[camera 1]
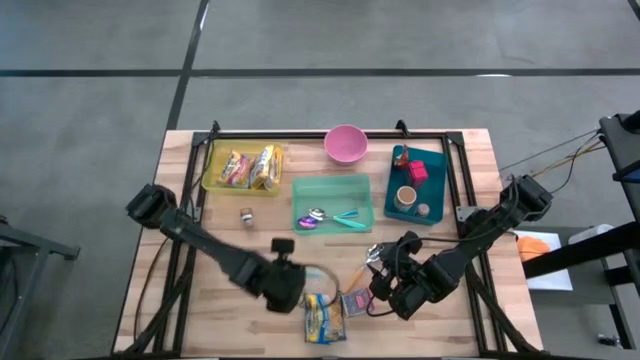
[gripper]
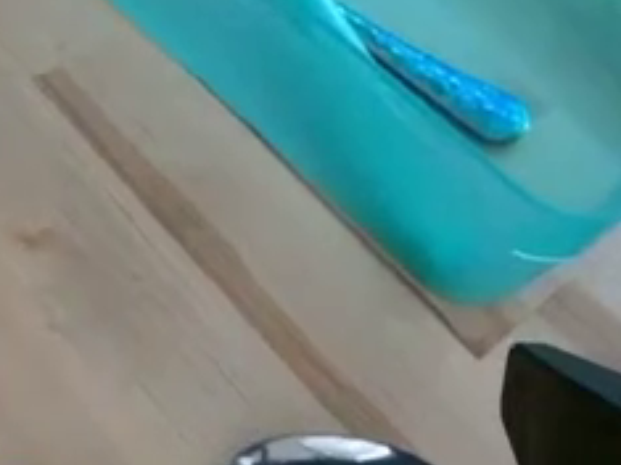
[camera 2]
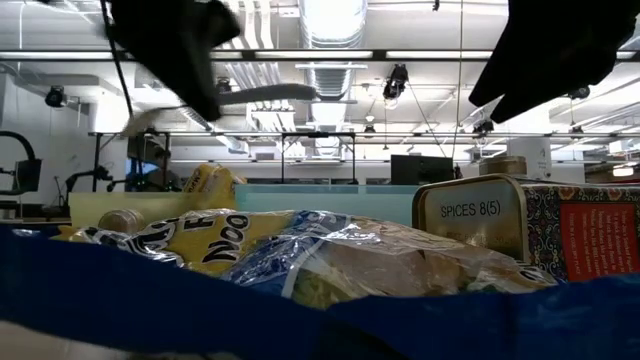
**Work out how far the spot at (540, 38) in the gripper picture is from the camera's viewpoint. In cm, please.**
It's about 31.9 cm away.

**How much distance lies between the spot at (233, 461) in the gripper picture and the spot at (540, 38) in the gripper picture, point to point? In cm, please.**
It comes to 18.8 cm.

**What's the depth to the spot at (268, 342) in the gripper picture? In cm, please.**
Around 24.2 cm.

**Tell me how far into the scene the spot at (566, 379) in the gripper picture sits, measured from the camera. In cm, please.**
It's about 9.9 cm away.

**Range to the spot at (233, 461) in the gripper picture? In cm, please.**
Roughly 22.4 cm.

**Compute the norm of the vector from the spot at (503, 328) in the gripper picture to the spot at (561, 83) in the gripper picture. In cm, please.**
They're about 9.8 cm apart.

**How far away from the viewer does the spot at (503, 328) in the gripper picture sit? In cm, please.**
It's 25.9 cm away.

